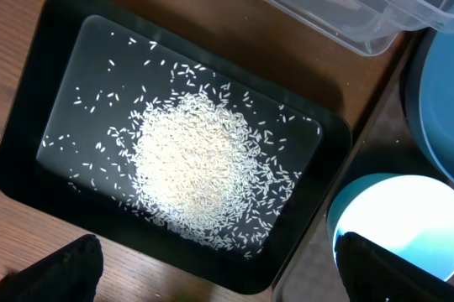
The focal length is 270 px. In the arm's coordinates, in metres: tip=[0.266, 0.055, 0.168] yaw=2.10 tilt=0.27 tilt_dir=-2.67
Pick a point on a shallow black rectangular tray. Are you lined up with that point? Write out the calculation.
Shallow black rectangular tray: pixel (34, 187)
Spot straight below the gripper: (213, 153)
Gap right in the image ≈ -0.173 m
Gap up in the image ≈ -0.033 m
Image right, in the arm's axes = (cos(yaw), sin(yaw)) = (cos(2.10), sin(2.10)) = (-0.505, 0.863)
Image up, in the arm's axes = (-sin(yaw), cos(yaw)) = (-0.863, -0.505)
Move = gap right × image right + gap up × image up = -0.173 × (-0.505, 0.863) + (-0.033) × (-0.863, -0.505) = (0.116, -0.133) m
Target = tip + move = (0.266, 0.055) + (0.116, -0.133) = (0.382, -0.078) m
Distance to move = √(0.116² + (-0.133)²) = 0.176 m
Lined up (within 0.02 m)? 0.176 ≥ 0.02, so no
